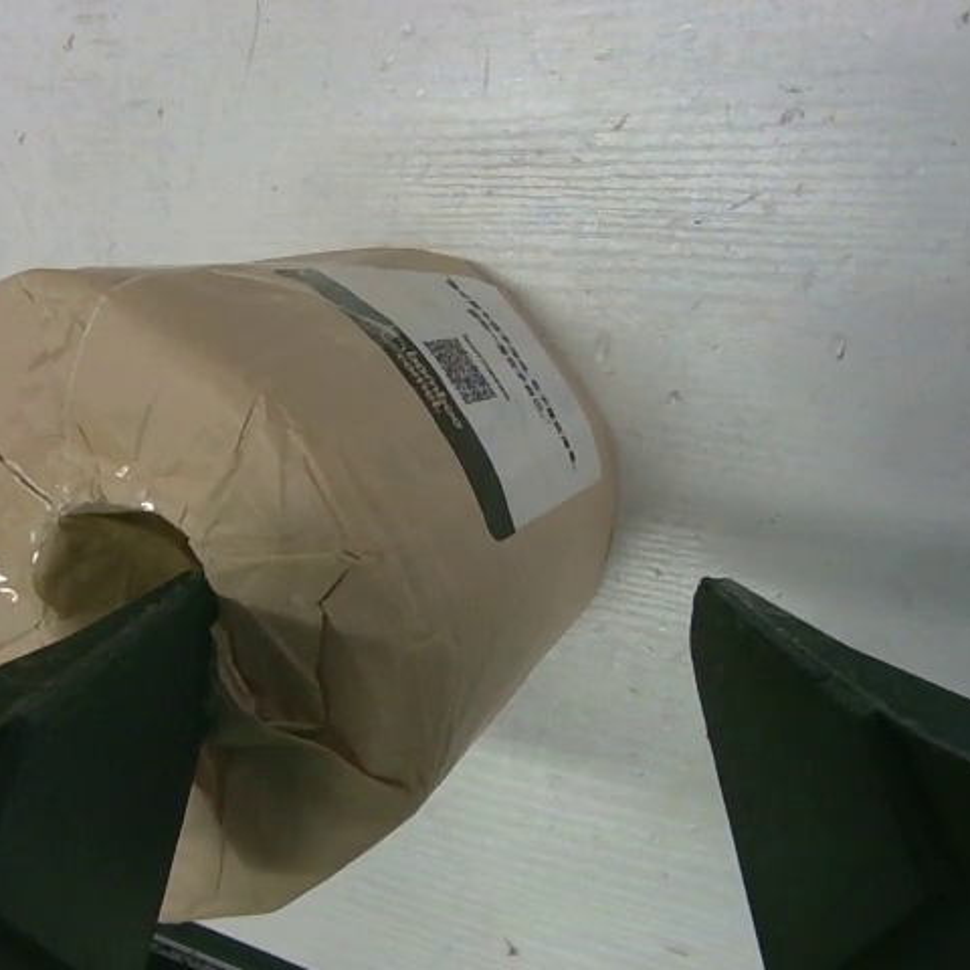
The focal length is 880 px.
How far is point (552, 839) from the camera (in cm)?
24.7
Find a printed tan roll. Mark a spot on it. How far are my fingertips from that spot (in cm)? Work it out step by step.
Where the fingertips would meet: pixel (456, 591), depth ≈ 14.9 cm
Printed tan roll: pixel (306, 425), depth ≈ 12.7 cm
Forward = object depth - fingertip depth = 12.7 - 14.9 = -2.2 cm
Right of the fingertips ≈ -2.1 cm
Down from the fingertips ≈ -2.7 cm
Straight-line distance = sqrt(forward^2 + right^2 + down^2) = sqrt((-2.2)^2 + (-2.1)^2 + (-2.7)^2) = 4.1 cm
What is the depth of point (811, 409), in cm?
19.8
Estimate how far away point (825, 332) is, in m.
0.194
